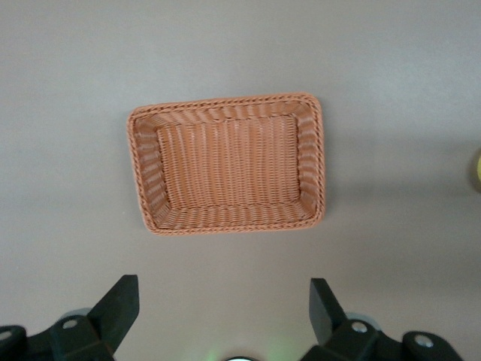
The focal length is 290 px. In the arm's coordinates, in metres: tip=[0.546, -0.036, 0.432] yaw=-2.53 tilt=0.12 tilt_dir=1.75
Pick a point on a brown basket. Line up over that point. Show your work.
Brown basket: at (225, 104)
Going straight down, the gripper lands at: (248, 171)
Gap right in the image: about -0.037 m
Gap up in the image: about 0.128 m
Image right, in the arm's axes = (cos(yaw), sin(yaw)) = (cos(-2.53), sin(-2.53)) = (-0.819, -0.574)
Image up, in the arm's axes = (-sin(yaw), cos(yaw)) = (0.574, -0.819)
Move = gap right * image right + gap up * image up = -0.037 * (-0.819, -0.574) + 0.128 * (0.574, -0.819) = (0.104, -0.084) m
Goal = tip + move = (0.546, -0.036) + (0.104, -0.084) = (0.650, -0.120) m
Length of the move = sqrt(0.104^2 + (-0.084)^2) = 0.134 m
Lined up before moving (within 0.02 m)? 0.134 >= 0.02, so no
